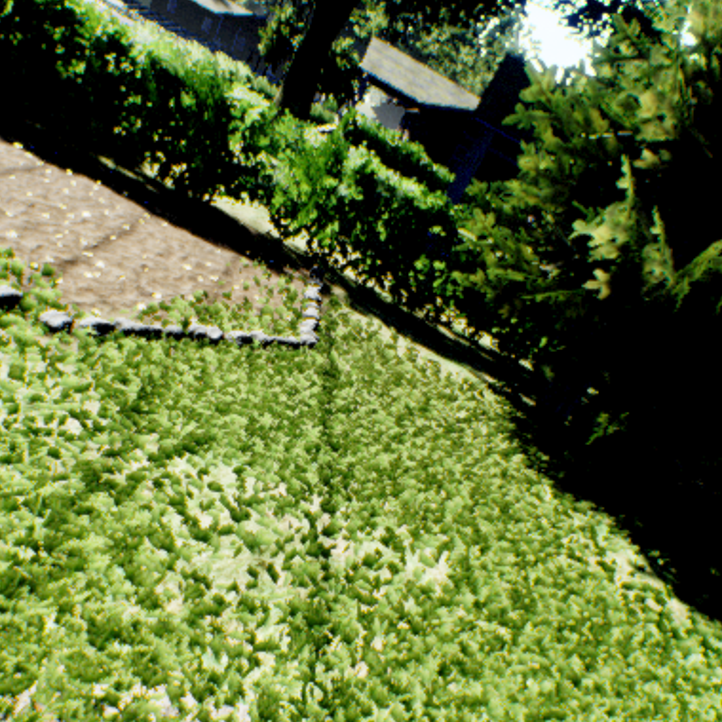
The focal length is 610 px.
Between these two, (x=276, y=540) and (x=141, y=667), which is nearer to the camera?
(x=141, y=667)

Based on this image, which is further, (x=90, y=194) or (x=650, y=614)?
(x=90, y=194)

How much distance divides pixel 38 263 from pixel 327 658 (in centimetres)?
430

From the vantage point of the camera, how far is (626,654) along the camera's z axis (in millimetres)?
4372

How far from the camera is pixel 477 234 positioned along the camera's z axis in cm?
774

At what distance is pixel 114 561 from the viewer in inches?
109

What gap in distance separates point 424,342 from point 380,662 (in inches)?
260

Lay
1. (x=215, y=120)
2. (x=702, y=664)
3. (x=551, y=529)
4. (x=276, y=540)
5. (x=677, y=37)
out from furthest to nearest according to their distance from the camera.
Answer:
(x=215, y=120) > (x=677, y=37) > (x=551, y=529) > (x=702, y=664) > (x=276, y=540)

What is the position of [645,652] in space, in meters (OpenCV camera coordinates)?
(2.09, 2.18, 4.50)

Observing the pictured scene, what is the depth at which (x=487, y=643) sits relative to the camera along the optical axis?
12.2 ft

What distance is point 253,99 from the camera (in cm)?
897

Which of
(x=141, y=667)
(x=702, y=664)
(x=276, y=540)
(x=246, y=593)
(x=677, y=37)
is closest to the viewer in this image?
(x=141, y=667)

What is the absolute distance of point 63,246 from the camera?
19.3 feet

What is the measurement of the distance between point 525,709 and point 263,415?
9.00 ft

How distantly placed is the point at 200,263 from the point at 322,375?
8.22 ft

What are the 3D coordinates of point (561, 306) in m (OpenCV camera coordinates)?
(2.15, -0.55, 6.97)

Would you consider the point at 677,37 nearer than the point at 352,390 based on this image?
No

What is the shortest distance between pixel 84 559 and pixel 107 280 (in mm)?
3615

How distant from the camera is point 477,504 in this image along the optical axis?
5.34 m

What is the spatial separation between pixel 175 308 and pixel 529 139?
13.6m

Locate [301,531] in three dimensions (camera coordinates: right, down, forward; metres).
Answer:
(-0.39, 1.09, 3.74)

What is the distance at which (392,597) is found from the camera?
362cm

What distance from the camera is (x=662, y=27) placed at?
7317 millimetres
